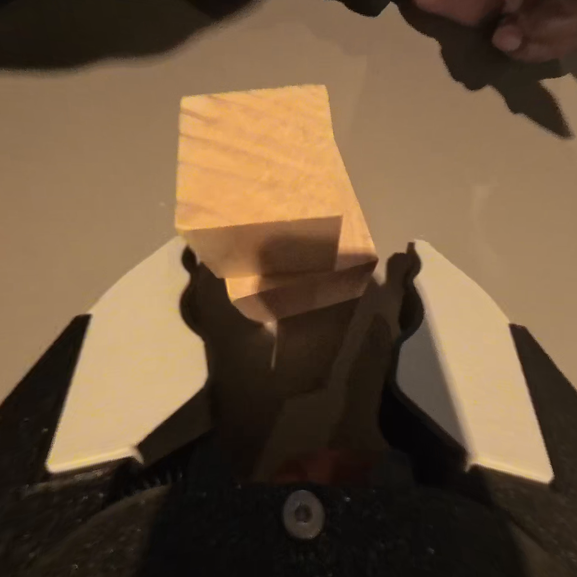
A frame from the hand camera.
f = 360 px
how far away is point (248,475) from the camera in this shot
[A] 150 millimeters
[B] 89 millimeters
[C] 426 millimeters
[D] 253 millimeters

A

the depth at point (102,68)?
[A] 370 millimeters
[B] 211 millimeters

B

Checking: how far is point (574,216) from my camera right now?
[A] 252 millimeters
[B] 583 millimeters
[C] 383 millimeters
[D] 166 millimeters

D

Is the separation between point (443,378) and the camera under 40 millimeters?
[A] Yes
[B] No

B

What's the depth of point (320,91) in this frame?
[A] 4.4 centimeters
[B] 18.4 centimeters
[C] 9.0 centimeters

C

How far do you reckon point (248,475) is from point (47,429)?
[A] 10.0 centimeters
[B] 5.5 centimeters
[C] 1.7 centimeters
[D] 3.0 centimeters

A

